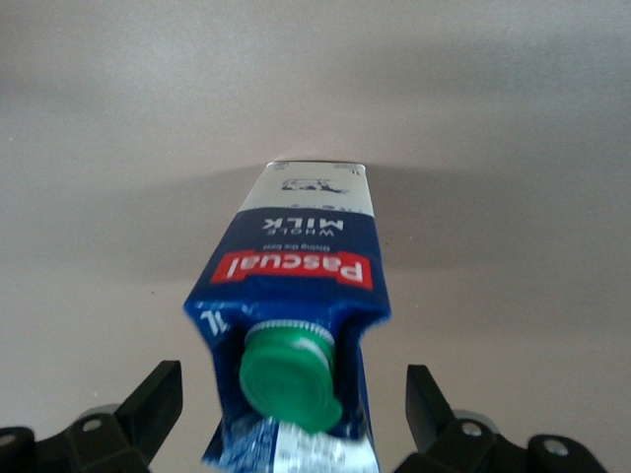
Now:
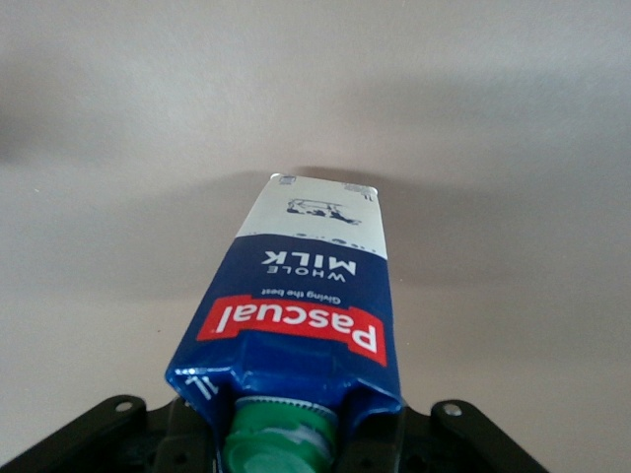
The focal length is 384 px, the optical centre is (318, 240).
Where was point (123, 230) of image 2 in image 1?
[109, 183]
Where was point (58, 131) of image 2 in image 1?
[29, 69]
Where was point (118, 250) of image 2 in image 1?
[105, 206]
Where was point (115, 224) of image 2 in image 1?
[100, 176]
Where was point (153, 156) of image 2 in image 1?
[137, 98]
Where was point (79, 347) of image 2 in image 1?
[70, 310]
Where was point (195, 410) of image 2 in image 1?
on the gripper
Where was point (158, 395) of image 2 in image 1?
[155, 359]
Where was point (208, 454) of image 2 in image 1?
on the gripper
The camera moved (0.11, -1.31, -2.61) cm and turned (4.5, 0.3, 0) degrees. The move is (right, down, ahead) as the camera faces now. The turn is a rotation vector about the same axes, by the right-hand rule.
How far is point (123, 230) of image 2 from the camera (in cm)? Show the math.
Match in image 1: (109, 183)
Lens distortion: small
Without the rotation = (109, 183) rotated by (-4.5, -0.3, 0) degrees = (108, 213)
Disparity in y = 213 - 230 = -17 px
Pixels from centre = 213 - 240 = -27 px
Depth = (focal length * move down - pixels from centre * move ahead) / disparity = (384 * (-1.31) - (-27) * (-2.61)) / (-17) = (-503.04 - 70.47) / (-17) = -573.51 / (-17) = 33.7 cm
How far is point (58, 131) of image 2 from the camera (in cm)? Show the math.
Match in image 1: (29, 69)
Lens distortion: small
Without the rotation = (29, 69) rotated by (-4.5, -0.3, 0) degrees = (35, 103)
Disparity in y = 103 - 131 = -28 px
Pixels from centre = 103 - 240 = -137 px
Depth = (focal length * move down - pixels from centre * move ahead) / disparity = (384 * (-1.31) - (-137) * (-2.61)) / (-28) = (-503.04 - 357.57) / (-28) = -860.61 / (-28) = 30.7 cm
